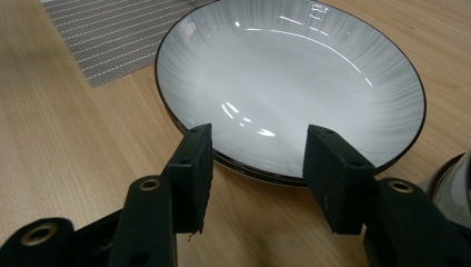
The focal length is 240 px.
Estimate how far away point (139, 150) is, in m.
0.163
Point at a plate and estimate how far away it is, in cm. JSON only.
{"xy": [273, 66], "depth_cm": 20.6}
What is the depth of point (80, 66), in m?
0.206
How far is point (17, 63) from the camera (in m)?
0.203
